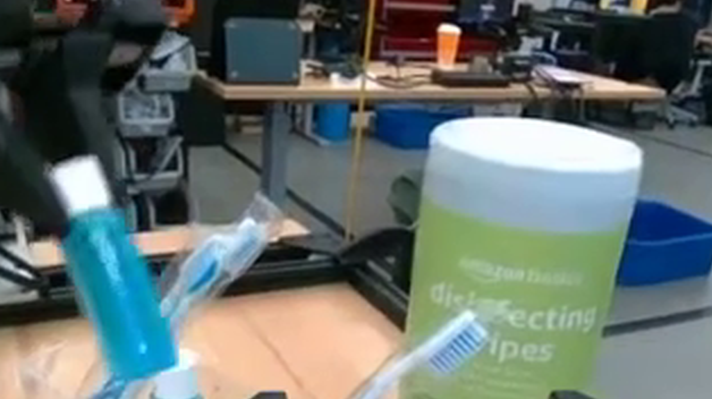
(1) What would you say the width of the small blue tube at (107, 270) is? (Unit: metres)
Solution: 0.029 meters
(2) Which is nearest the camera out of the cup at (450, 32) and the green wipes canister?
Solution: the green wipes canister
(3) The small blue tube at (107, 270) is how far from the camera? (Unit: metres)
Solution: 0.289 meters
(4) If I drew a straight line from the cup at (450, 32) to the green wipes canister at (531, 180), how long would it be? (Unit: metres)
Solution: 2.698 meters
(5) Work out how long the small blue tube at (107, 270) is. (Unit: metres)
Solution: 0.092 meters
